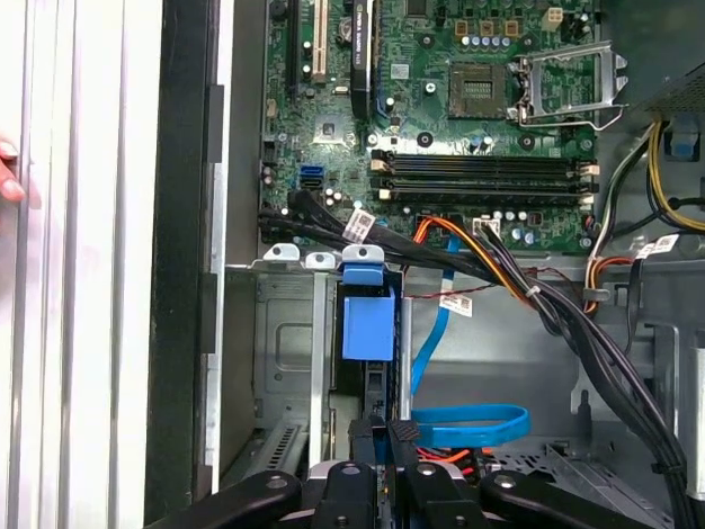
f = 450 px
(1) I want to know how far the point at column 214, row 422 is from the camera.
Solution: 0.177m
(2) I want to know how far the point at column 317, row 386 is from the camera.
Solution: 0.190m
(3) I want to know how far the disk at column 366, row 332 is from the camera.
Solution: 0.187m
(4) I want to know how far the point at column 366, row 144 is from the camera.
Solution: 0.334m
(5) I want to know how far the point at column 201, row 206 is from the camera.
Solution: 0.175m
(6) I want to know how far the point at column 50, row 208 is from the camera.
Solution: 0.358m
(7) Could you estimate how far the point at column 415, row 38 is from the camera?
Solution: 0.337m
